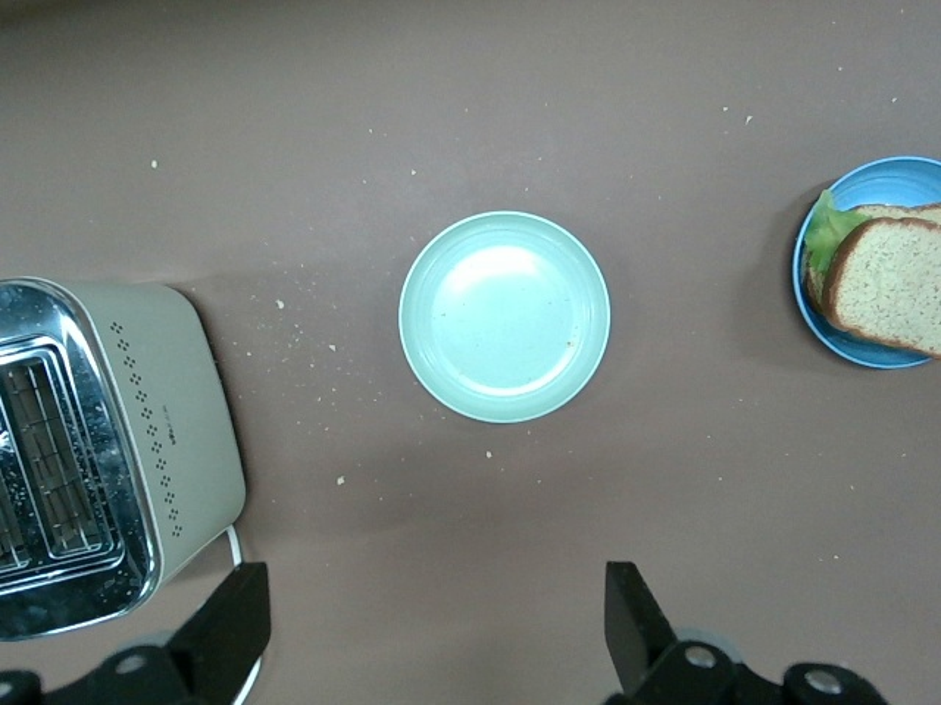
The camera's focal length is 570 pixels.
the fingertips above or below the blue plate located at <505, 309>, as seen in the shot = Below.
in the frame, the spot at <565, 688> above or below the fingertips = Below.
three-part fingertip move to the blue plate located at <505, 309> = 3.8 centimetres to the right, 7.6 centimetres up, 39.5 centimetres forward.
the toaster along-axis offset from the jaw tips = 22.1 centimetres.
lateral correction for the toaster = Left.
